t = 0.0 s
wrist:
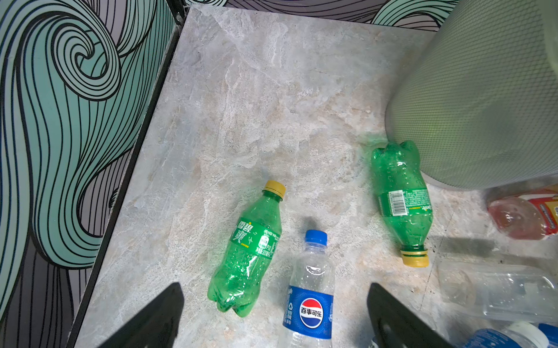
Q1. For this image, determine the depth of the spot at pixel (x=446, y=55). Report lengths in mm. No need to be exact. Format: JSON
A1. {"answer_mm": 224}

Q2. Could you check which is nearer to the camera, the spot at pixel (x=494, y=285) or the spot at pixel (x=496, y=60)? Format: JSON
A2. {"answer": "spot at pixel (x=496, y=60)"}

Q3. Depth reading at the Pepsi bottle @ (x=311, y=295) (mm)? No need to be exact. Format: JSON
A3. {"answer_mm": 228}

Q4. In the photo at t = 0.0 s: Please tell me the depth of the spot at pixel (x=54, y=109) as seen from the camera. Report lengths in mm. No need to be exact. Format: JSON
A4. {"answer_mm": 249}

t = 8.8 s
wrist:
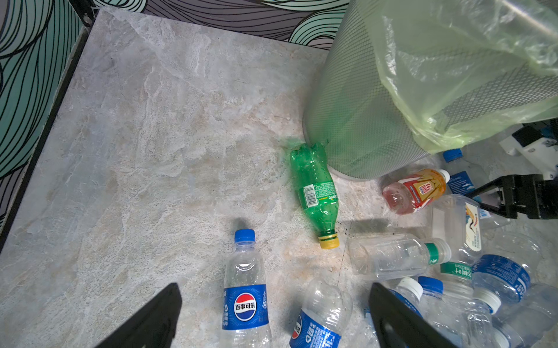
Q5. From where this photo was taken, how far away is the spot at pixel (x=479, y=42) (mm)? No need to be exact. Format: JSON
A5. {"answer_mm": 124}

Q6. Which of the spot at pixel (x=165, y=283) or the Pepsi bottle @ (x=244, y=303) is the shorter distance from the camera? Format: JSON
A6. {"answer": "Pepsi bottle @ (x=244, y=303)"}

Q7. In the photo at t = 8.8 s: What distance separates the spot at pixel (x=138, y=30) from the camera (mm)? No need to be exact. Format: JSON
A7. {"answer_mm": 401}

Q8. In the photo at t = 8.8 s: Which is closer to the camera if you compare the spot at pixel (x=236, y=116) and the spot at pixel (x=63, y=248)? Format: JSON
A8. {"answer": "spot at pixel (x=63, y=248)"}

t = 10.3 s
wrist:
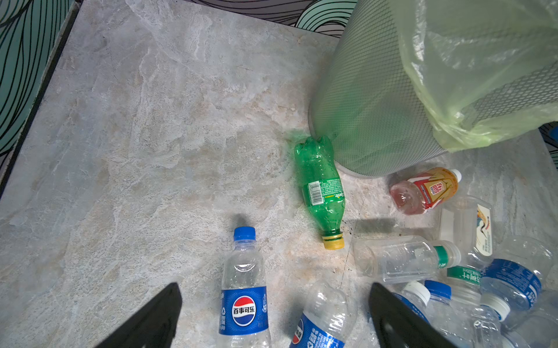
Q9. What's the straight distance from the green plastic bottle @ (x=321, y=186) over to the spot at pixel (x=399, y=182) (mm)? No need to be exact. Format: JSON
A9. {"answer_mm": 174}

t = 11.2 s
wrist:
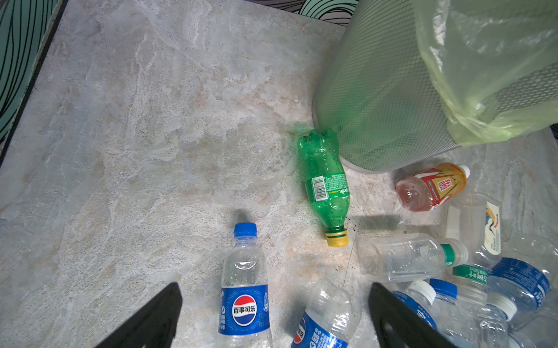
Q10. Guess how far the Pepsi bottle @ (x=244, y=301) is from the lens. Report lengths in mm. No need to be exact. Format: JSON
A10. {"answer_mm": 212}

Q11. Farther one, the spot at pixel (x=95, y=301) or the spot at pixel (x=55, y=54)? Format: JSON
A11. {"answer": "spot at pixel (x=55, y=54)"}

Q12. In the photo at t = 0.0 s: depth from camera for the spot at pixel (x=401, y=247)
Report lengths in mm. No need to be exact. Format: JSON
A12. {"answer_mm": 282}

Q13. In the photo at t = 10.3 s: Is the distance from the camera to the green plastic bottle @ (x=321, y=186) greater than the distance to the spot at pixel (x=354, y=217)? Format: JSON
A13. {"answer": false}

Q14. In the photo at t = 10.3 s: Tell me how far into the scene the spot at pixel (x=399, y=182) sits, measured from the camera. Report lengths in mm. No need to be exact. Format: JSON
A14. {"answer_mm": 355}

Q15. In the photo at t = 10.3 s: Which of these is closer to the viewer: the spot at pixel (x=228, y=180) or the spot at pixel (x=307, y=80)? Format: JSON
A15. {"answer": "spot at pixel (x=228, y=180)"}

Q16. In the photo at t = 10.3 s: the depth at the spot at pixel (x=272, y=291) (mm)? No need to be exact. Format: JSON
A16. {"answer_mm": 282}

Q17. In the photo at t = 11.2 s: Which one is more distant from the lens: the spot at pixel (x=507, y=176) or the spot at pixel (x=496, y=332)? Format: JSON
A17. {"answer": "spot at pixel (x=507, y=176)"}

